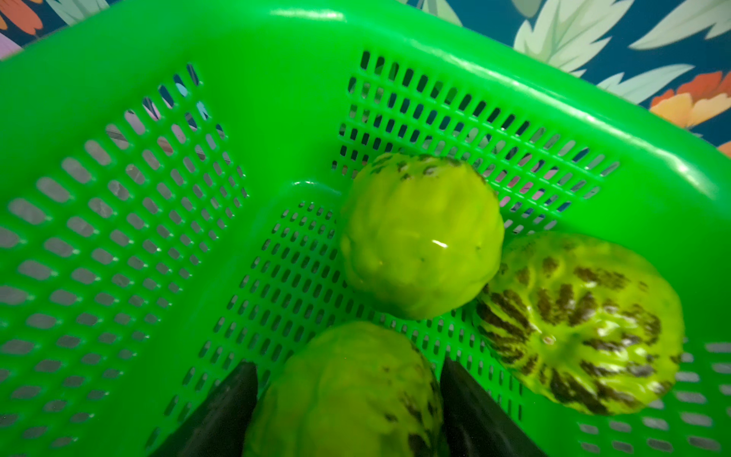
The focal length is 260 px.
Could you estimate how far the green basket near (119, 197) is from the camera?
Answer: 9.2 cm.
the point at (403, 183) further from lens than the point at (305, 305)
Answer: Nope.
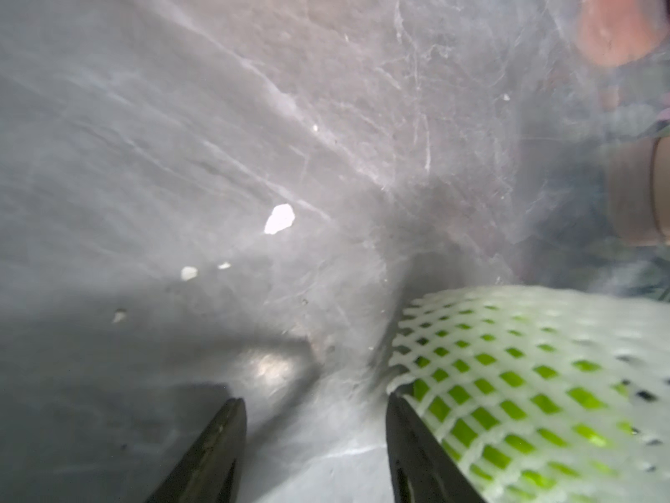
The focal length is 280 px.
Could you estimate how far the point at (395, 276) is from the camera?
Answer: 13.6 cm.
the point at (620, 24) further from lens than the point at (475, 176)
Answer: Yep.
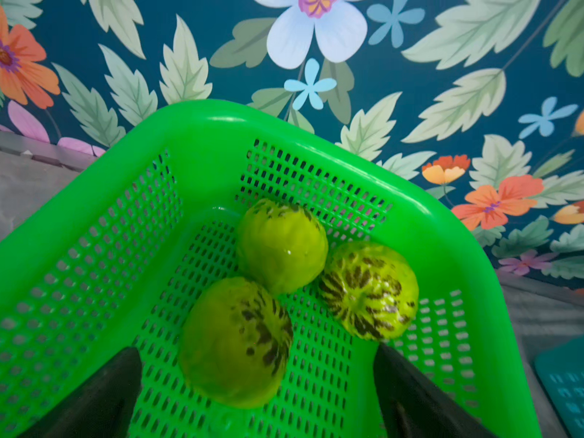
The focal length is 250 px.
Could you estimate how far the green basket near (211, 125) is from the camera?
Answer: 18.8 cm.
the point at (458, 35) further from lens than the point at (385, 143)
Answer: Nope.
